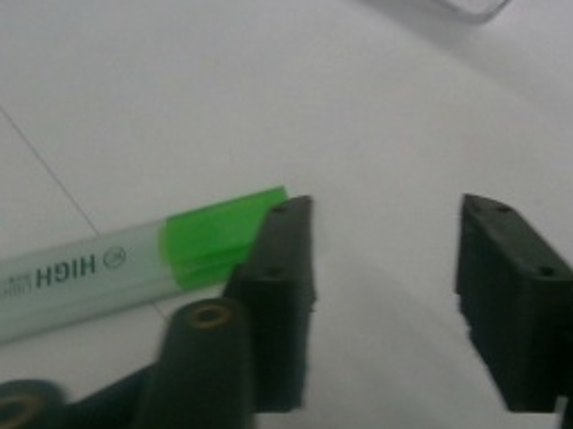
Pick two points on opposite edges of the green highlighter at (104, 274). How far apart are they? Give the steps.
Physical size ~ 2.3 cm
Edges: (94, 238), (113, 308)
Size in pixels = sqrt((113 - 94)**2 + (308 - 238)**2) = 73 px
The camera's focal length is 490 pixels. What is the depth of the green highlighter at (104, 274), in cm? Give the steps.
Depth = focal length * physical size / size in pixels = 490 * 2.3 / 73 = 15.4 cm
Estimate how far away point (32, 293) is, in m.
0.149
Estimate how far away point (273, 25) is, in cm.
20.7
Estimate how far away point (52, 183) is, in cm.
18.3
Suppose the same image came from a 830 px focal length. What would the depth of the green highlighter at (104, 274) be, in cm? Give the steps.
Depth = focal length * physical size / size in pixels = 830 * 2.3 / 73 = 26.2 cm
